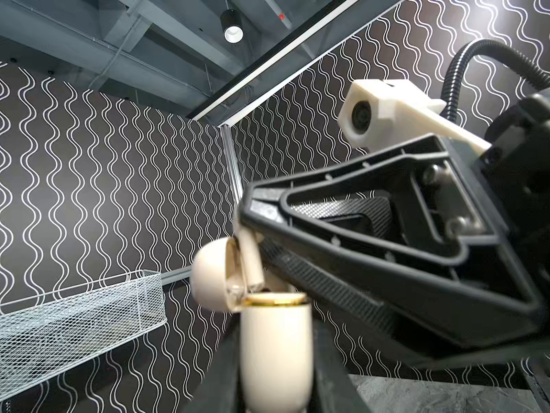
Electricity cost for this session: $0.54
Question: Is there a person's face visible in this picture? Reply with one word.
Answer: No

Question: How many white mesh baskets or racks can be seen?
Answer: There is one white mesh basket or rack.

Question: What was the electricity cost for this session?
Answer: It was $0.54.

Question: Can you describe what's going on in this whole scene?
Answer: Black robotic gripper parts reach in from the right and the bottom, close to a small cream case with its lid open. Behind them are dark walls covered in wavy white lines, with a white wire mesh basket or rack on the left. Overhead there is a grey ceiling with exposed beams and a lamp.

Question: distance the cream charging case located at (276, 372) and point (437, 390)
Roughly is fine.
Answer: 73cm

